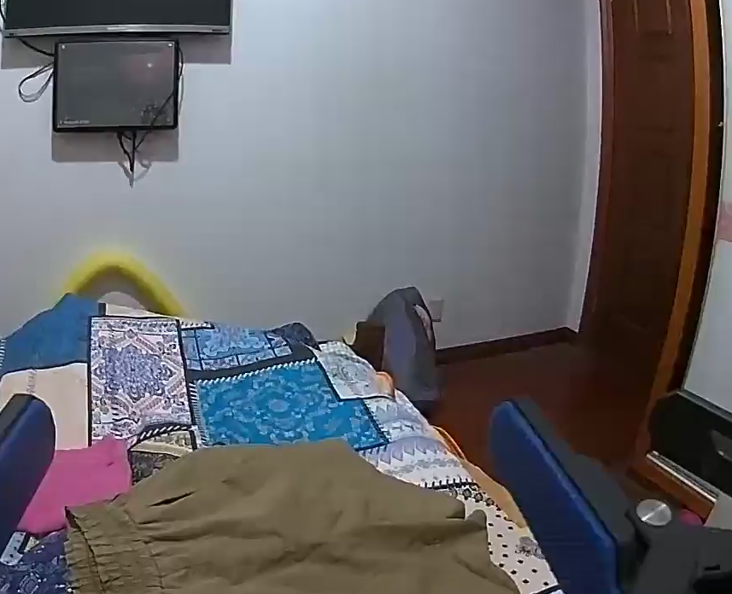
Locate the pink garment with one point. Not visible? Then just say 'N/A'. (82, 482)
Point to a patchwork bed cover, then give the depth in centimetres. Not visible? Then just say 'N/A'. (270, 393), 81 cm
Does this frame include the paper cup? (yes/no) No
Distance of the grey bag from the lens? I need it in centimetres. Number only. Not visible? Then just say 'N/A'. 188
